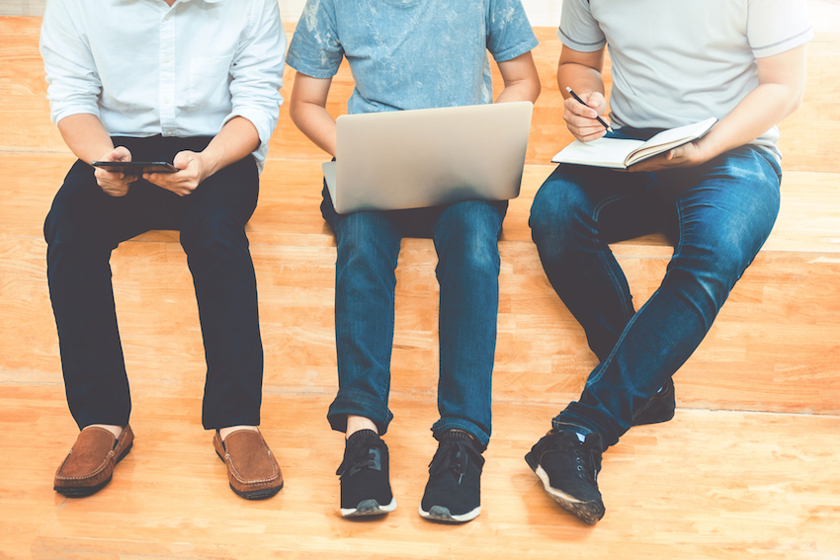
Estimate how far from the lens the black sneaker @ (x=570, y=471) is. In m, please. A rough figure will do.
About 1.7 m.
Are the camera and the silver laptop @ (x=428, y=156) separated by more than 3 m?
Nope.
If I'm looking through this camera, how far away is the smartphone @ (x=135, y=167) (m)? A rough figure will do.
About 1.8 m.
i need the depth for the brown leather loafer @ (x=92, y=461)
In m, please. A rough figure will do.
About 1.8 m.
